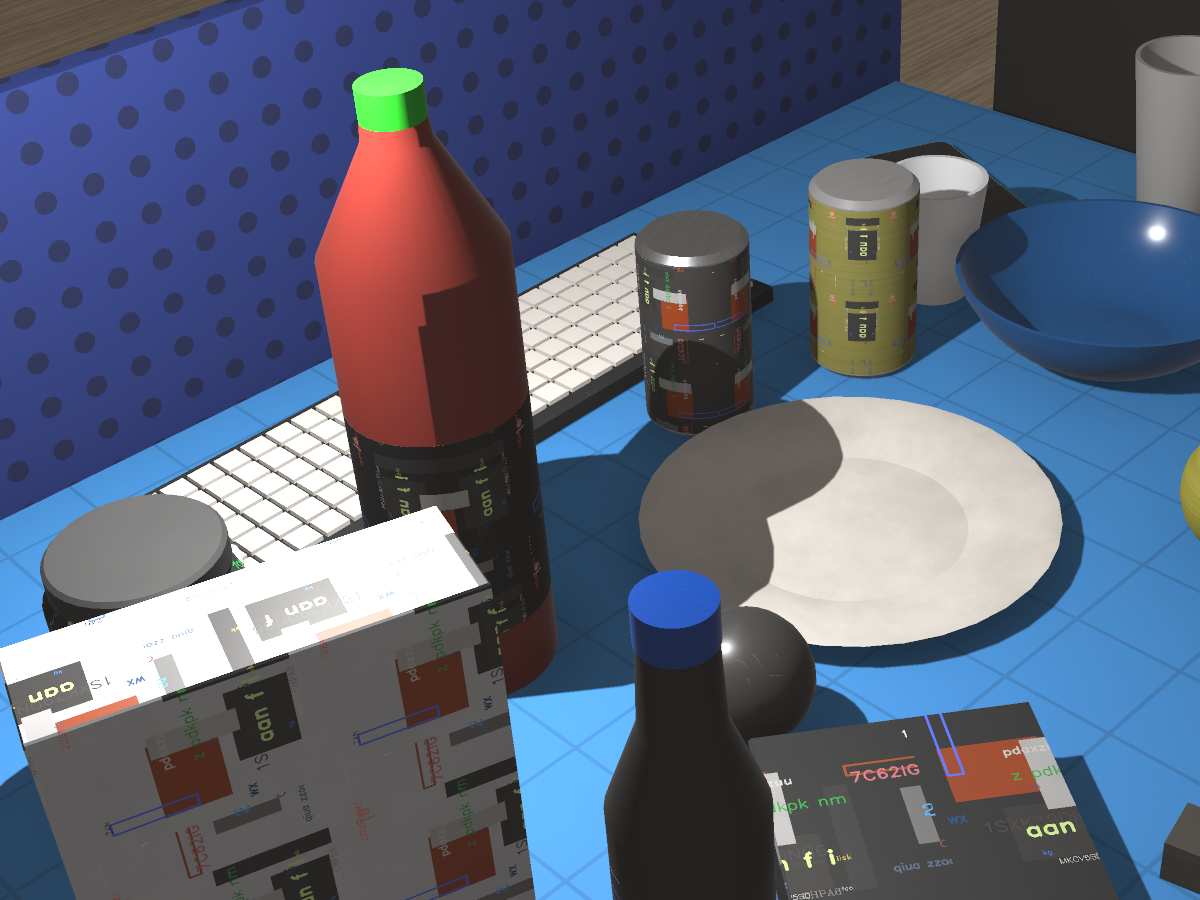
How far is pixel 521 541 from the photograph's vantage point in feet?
2.777

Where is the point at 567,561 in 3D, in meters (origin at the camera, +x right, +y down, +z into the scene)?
(-0.018, 0.061, 0.971)

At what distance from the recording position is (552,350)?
44.32 inches

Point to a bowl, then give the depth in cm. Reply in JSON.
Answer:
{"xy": [1090, 286], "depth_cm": 115.5}

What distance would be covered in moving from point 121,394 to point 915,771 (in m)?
0.553

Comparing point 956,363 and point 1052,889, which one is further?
point 956,363

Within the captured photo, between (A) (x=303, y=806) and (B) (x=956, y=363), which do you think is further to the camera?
(B) (x=956, y=363)

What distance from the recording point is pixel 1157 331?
111.4cm

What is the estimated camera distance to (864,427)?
3.405 ft

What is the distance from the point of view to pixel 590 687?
885 millimetres

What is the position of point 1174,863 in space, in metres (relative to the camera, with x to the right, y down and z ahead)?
(0.243, 0.175, 0.748)

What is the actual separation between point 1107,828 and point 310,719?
364 millimetres

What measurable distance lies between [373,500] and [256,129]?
13.46 inches

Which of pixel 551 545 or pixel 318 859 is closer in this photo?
pixel 318 859

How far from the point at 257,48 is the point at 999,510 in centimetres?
50.8

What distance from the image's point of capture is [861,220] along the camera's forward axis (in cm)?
103.7

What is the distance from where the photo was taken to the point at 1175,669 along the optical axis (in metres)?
0.863

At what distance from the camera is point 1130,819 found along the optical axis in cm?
78.6
